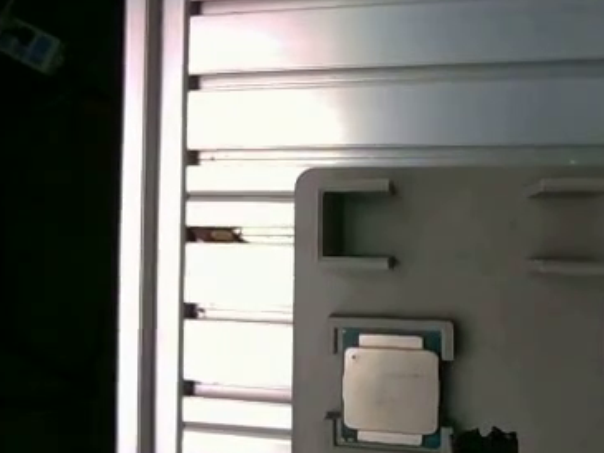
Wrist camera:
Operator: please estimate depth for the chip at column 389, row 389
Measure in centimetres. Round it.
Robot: Looks like 29cm.
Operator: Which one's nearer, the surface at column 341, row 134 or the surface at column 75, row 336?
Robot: The surface at column 341, row 134 sits closer.
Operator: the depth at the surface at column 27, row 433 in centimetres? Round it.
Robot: Somewhere near 121cm.
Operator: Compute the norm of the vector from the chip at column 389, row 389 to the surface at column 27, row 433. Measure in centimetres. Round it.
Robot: About 112cm.
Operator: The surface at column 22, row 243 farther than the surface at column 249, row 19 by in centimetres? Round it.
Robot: Just about 89cm.
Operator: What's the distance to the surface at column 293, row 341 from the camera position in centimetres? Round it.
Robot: That's 31cm.
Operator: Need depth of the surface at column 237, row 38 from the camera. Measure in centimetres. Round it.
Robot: Close to 33cm.
